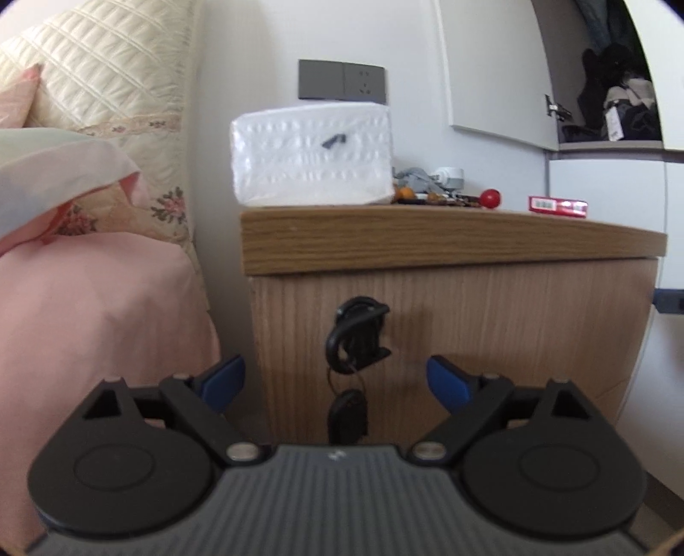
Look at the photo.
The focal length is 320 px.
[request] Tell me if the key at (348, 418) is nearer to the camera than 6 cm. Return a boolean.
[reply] False
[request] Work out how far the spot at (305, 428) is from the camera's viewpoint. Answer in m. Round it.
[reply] About 0.15 m from the camera.
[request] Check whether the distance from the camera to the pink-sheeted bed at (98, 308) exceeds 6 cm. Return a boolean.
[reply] True
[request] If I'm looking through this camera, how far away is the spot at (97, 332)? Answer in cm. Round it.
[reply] The depth is 13 cm.
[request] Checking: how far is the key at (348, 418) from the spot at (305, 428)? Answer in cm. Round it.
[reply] Roughly 4 cm.
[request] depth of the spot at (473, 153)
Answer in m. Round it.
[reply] The spot at (473, 153) sits about 0.61 m away.
